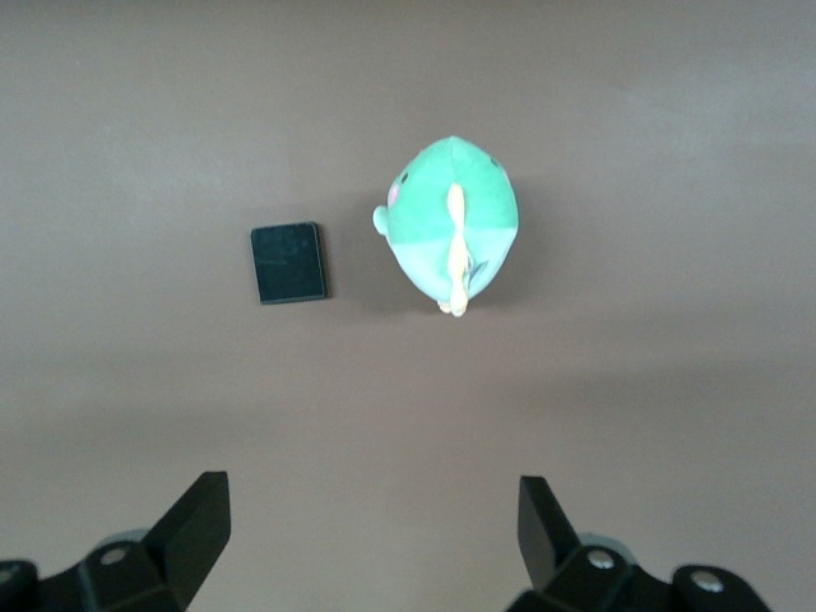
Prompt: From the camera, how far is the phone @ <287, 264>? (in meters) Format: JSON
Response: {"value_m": 0.539}

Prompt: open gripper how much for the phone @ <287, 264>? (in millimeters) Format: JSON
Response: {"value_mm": 78}

